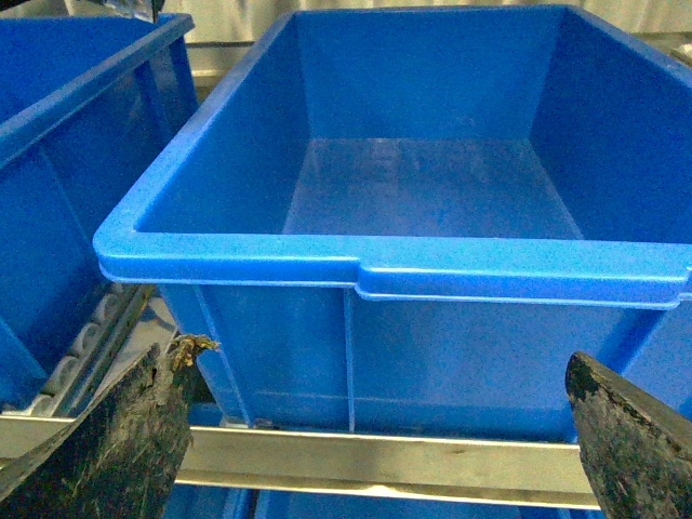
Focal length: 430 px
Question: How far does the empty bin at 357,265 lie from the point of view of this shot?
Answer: 165 mm

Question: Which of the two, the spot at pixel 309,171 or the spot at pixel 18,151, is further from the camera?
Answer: The spot at pixel 309,171

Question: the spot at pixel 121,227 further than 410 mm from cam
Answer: No

